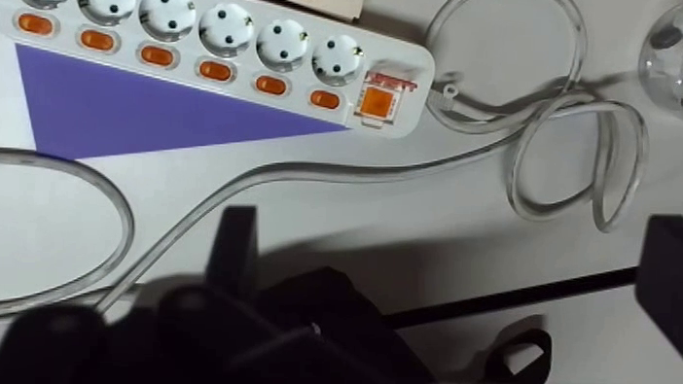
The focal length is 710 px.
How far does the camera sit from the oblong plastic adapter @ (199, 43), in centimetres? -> The camera is 50.0 centimetres from the oblong plastic adapter @ (199, 43).
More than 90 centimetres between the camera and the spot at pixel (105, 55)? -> No.
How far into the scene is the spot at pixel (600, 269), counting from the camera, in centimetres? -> That's 67.7 centimetres.
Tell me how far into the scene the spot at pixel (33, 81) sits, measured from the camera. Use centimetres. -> It's 52.6 centimetres away.
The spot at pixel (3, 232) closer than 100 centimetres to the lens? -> Yes.
